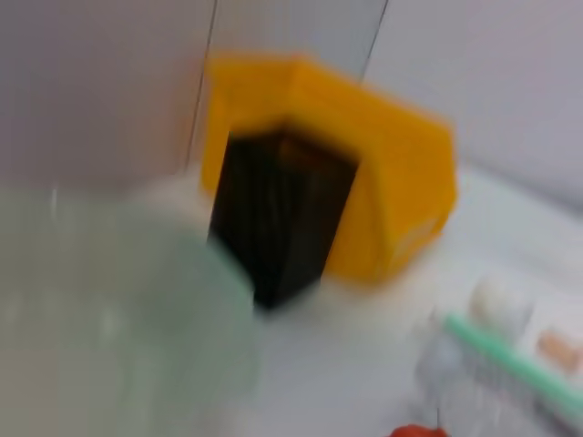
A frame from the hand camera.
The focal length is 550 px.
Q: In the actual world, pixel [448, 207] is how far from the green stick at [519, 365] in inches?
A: 6.2
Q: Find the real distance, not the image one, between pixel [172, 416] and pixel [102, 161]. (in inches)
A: 9.8
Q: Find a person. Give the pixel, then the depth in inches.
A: no person in this image
